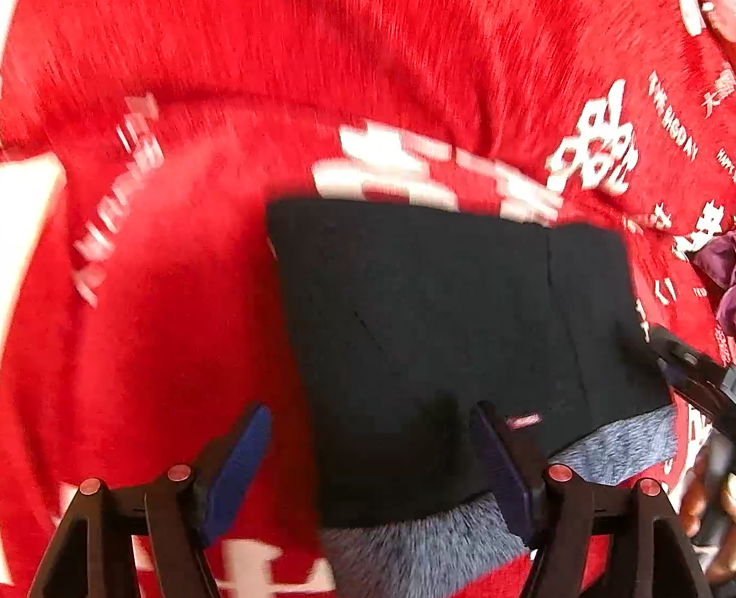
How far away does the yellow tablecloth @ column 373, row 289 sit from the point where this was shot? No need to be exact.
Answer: The camera can't see the yellow tablecloth from here.
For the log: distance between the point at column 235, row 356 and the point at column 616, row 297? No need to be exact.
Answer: 257 millimetres
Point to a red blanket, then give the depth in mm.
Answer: column 160, row 294, 186 millimetres
